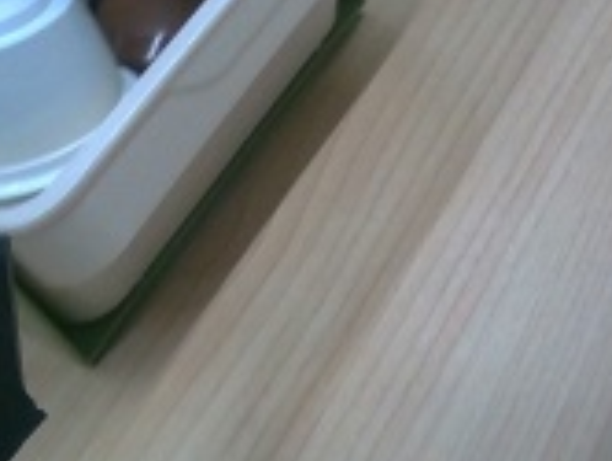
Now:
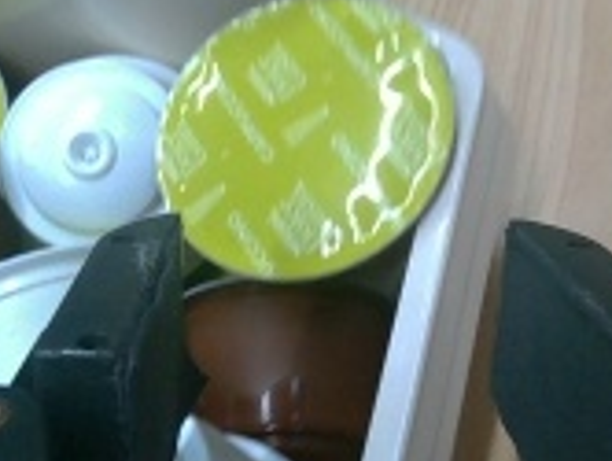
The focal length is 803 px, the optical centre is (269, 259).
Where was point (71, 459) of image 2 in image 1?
on the gripper
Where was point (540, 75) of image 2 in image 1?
out of view
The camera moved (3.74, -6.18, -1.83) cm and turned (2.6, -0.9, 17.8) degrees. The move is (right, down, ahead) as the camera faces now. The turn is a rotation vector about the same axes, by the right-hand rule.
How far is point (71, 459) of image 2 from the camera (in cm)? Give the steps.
Same point in image 1: it moves with the camera, so can't triangulate
Depth ≈ 7.0 cm
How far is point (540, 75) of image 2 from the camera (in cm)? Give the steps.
Same point in image 1: out of view, so can't triangulate
Depth ≈ 20.9 cm
